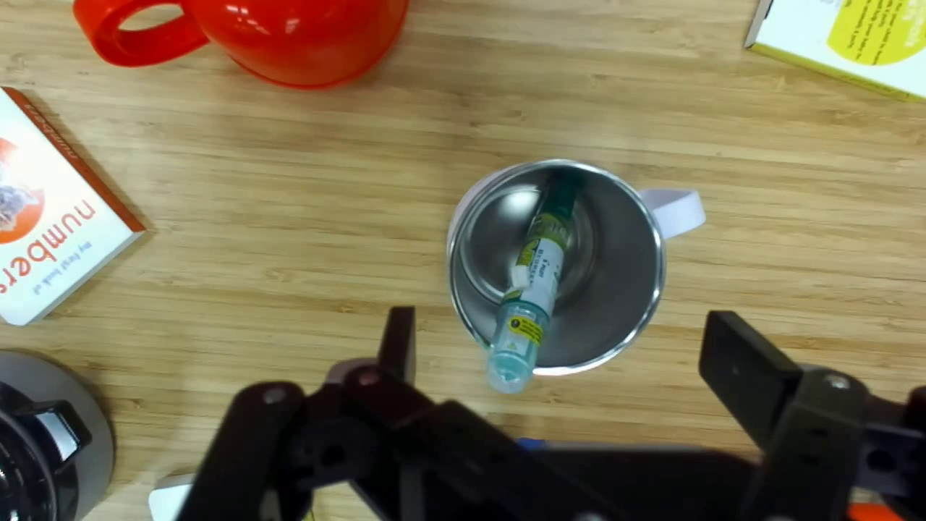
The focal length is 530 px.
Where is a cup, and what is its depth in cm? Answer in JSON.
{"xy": [608, 304], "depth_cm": 24.9}
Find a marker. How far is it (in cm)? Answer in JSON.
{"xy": [535, 270], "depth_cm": 22.6}
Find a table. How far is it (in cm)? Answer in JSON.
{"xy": [253, 282], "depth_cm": 31.0}
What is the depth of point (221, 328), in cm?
31.5
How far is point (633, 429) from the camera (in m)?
0.325
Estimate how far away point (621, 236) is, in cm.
24.8
